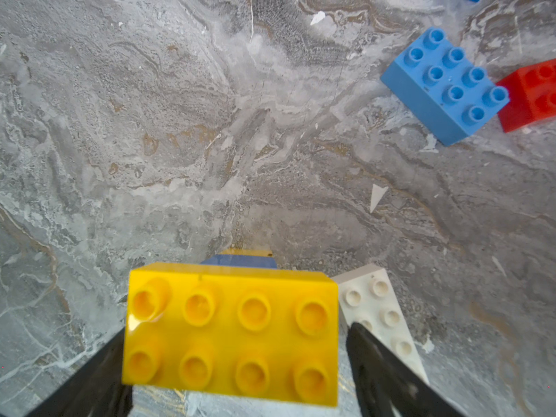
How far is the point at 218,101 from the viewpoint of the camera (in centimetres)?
17.2

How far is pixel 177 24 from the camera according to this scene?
6.92 inches

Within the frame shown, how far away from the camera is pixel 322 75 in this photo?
0.583 feet

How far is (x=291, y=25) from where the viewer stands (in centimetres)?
18.0

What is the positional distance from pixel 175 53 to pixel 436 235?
0.227 metres

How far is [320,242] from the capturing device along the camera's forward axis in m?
0.167

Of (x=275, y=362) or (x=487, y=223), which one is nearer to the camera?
(x=275, y=362)

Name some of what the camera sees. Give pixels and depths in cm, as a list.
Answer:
- white brick [375,300]: 14.6 cm
- yellow oblong brick [231,325]: 6.3 cm

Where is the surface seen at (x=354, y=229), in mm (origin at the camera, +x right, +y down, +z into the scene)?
(51, 13, 169)

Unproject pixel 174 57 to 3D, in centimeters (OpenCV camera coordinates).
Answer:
(-8.2, -11.2, 17.3)

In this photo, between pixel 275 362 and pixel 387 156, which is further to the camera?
pixel 387 156

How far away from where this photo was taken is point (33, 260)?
0.154m

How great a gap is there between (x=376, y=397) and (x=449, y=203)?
0.135 meters

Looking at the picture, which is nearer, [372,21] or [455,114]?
[455,114]

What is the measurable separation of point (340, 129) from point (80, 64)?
0.214 metres

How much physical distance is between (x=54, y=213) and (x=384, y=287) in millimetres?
238

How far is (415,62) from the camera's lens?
157 mm

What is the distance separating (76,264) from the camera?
0.156 metres
